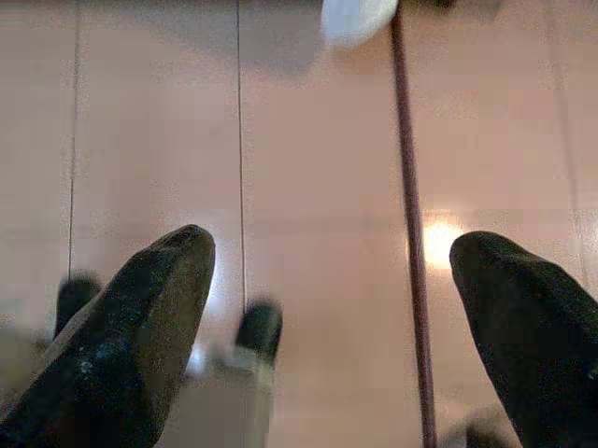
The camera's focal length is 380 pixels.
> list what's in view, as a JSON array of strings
["two gripper fingers", "glossy tiled surface", "thick dark line", "thin lines", "rounded pale object at top edge", "reflections"]
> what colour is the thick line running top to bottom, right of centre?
dark reddish brown
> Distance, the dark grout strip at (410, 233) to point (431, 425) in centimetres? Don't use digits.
Thirty-two centimetres
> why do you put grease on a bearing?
It cuts friction and wear between the moving parts.
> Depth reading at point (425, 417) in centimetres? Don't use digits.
Sixty-one centimetres
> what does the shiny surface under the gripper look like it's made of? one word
Tile
